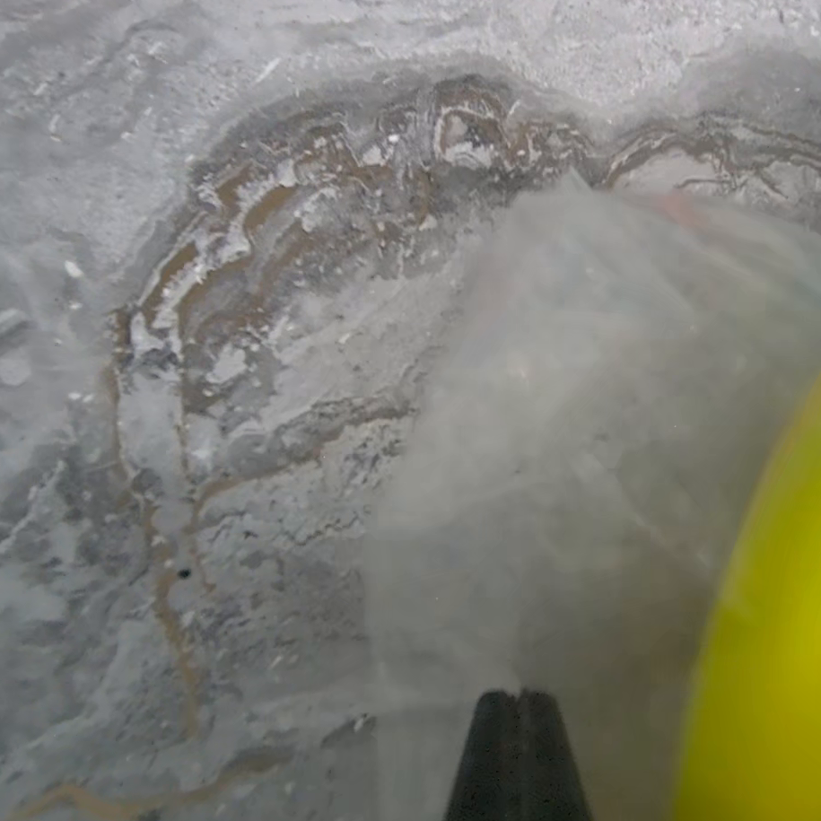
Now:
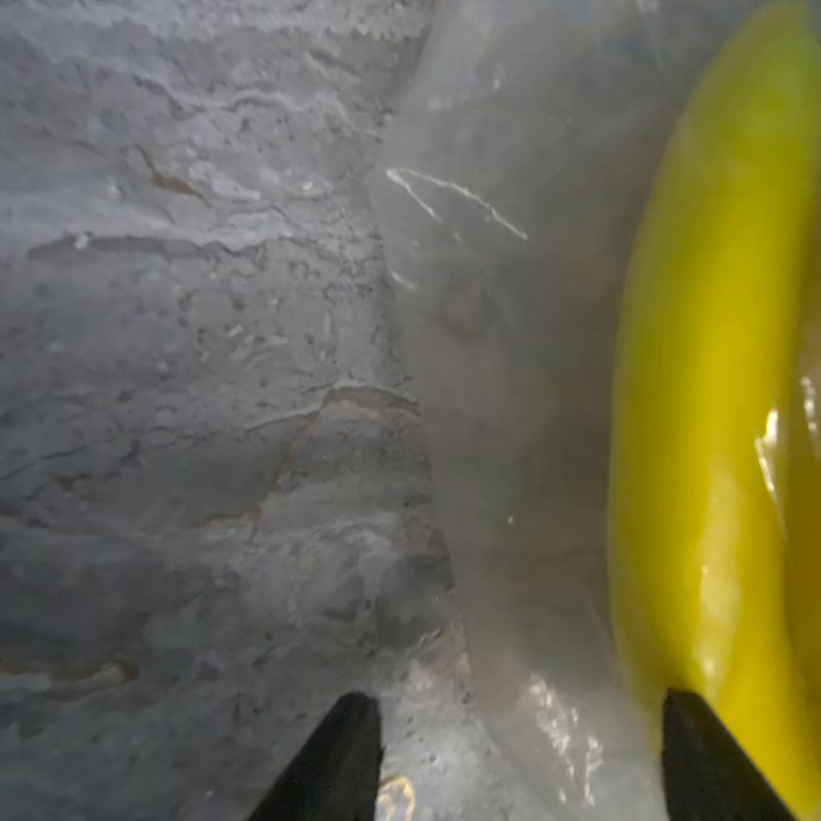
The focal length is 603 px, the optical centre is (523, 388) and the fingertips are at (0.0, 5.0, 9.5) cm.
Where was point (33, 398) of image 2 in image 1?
out of view
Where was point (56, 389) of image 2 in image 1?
out of view
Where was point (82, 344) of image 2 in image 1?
[357, 819]
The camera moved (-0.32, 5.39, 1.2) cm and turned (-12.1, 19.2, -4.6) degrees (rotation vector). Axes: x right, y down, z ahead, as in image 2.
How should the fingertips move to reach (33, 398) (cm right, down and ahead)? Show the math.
Same point in image 1: out of view, so can't triangulate
Depth by eye ≈ 9.3 cm
Right of the camera = (x - centre x) · depth / focal length = (33 - 523) · 9.3 / 603 = -7.6 cm
Down from the camera = (y - centre y) · depth / focal length = (398 - 388) · 9.3 / 603 = 0.2 cm
Offset = (right, down, depth) - fingertips = (-7.6, 0.2, 9.3) - (0.0, 5.0, 9.5) = (-7.6, -4.8, -0.2) cm
If I closed now, would that point be between the fingertips? no
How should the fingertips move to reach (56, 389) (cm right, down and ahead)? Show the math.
Same point in image 1: out of view, so can't triangulate
Depth by eye ≈ 9.4 cm
Right of the camera = (x - centre x) · depth / focal length = (56 - 523) · 9.4 / 603 = -7.3 cm
Down from the camera = (y - centre y) · depth / focal length = (389 - 388) · 9.4 / 603 = 0.0 cm
Offset = (right, down, depth) - fingertips = (-7.3, 0.0, 9.4) - (0.0, 5.0, 9.5) = (-7.3, -5.0, -0.1) cm
If I closed now, would that point be between the fingertips? no
